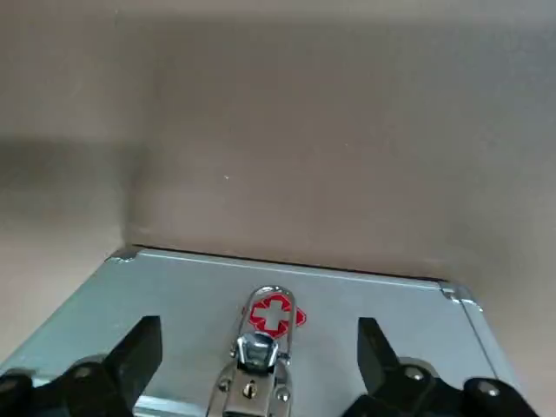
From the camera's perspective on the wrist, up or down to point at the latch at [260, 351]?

down

